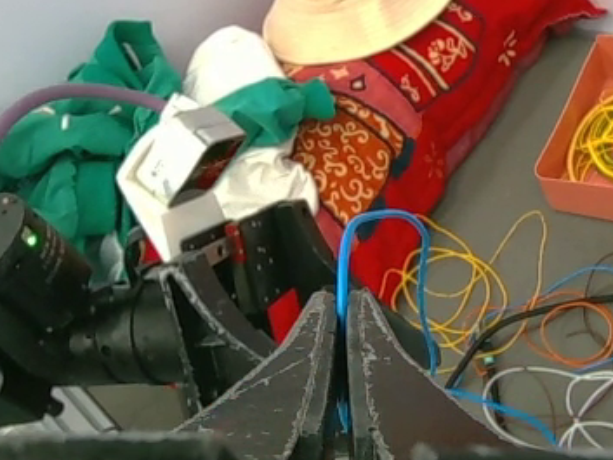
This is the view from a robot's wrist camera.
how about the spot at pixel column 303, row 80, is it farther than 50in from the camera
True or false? False
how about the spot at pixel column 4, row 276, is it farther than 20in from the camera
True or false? False
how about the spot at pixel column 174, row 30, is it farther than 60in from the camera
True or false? False
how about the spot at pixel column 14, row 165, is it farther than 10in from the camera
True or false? True
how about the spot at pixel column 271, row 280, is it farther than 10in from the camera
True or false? True
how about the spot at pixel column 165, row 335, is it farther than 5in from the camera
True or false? True
